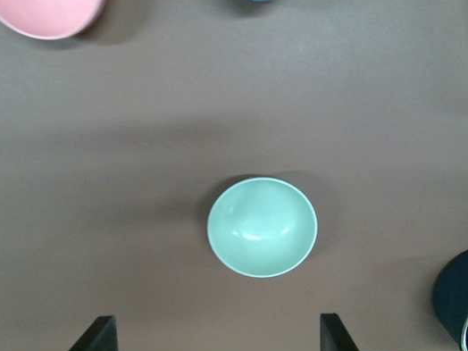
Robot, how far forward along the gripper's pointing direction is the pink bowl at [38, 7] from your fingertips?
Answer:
250 mm
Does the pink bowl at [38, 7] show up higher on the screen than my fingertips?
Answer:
Yes
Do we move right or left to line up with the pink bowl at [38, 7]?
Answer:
Left
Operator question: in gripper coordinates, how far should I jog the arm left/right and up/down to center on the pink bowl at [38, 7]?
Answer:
214 mm left, 239 mm up
